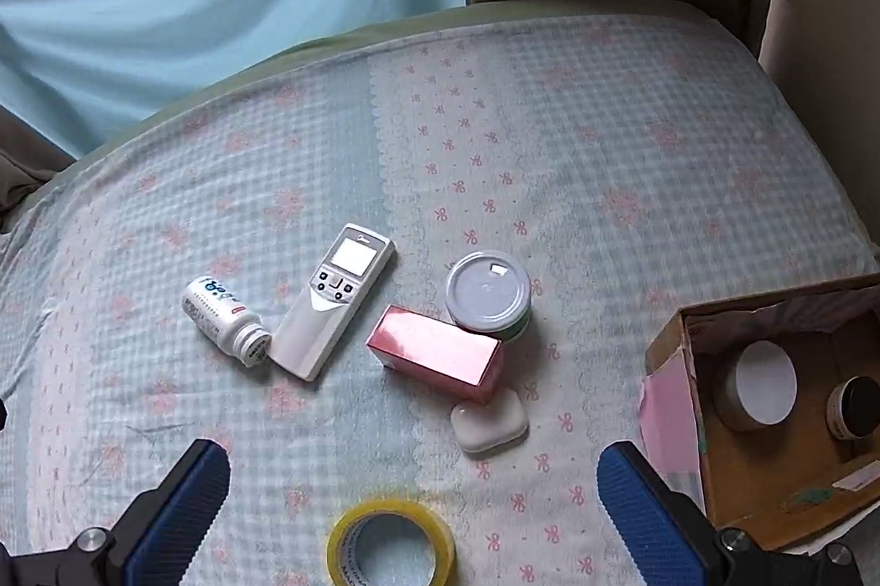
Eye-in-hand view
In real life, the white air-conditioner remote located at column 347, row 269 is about 15.2 cm long.
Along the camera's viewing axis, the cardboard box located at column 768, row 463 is 26.8 cm out.
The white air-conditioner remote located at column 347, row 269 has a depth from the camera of 40.7 cm.
